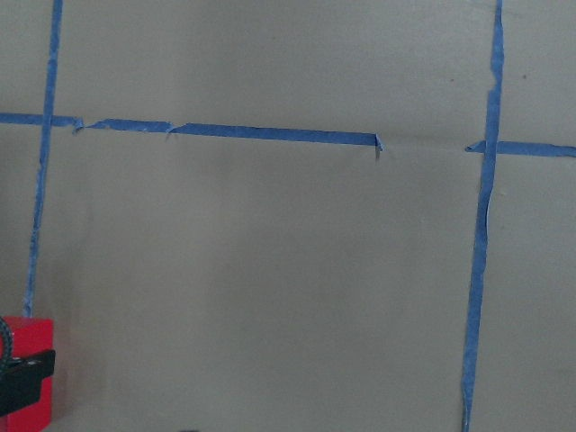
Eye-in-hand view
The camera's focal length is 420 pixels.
Q1. depth check: point <392, 373> beyond point <55, 50>?
A1. Nope

Q2. How far does point <280, 47> lie from the point of view of this shot, in cm? Tell me briefly.
A2. Maybe 36.2 cm.

Q3. In this picture, how far from the camera is point <409, 23>, in cm? Tell me briefly.
A3. Roughly 34.6 cm from the viewpoint.

